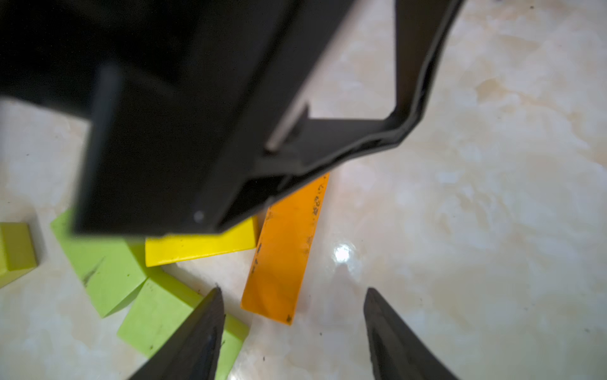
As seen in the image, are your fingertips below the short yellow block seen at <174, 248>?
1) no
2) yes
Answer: 2
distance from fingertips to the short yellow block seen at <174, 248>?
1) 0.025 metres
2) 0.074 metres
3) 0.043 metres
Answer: 2
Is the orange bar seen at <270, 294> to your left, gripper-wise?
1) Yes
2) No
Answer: 1
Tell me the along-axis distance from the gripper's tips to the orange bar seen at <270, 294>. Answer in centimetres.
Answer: 1.2 centimetres.
